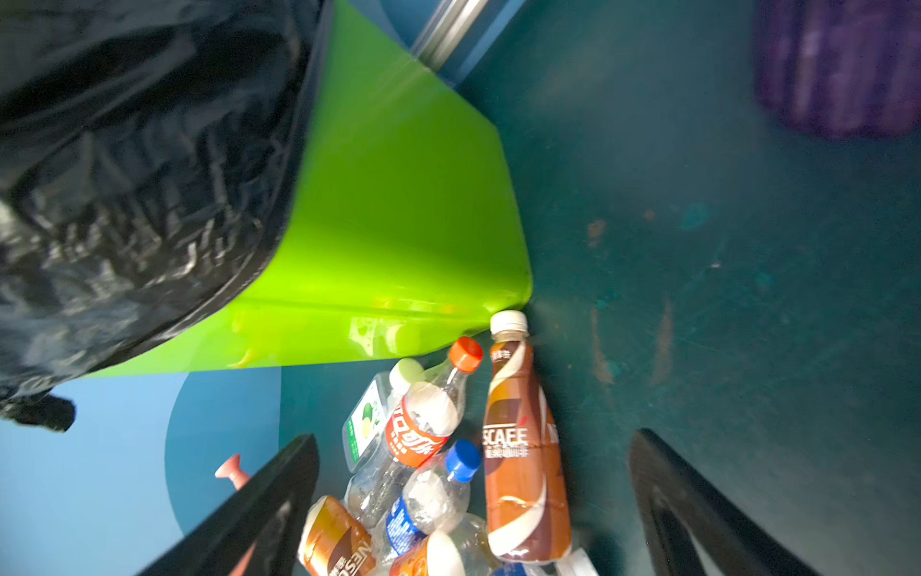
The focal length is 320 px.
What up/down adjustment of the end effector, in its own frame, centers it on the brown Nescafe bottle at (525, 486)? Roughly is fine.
down: 137mm
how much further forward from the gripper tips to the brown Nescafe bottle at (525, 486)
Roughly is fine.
70mm
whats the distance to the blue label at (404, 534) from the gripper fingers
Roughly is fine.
282mm
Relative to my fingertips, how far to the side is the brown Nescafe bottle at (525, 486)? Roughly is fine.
right: 44mm
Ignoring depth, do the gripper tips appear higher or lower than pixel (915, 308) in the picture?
lower
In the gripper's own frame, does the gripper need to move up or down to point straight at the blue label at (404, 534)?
down
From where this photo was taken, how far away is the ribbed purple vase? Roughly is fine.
127mm
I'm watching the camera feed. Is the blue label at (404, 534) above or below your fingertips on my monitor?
below
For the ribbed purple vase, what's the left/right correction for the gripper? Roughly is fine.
right: 149mm
